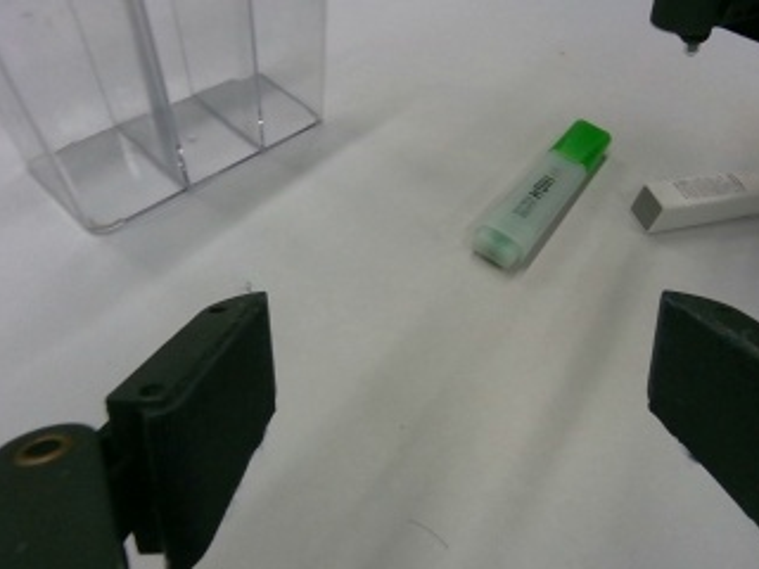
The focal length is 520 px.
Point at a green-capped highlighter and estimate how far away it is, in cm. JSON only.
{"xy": [515, 224], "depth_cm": 22.6}
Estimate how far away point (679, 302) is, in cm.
9.1
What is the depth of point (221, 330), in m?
0.08
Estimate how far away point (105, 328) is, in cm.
18.2
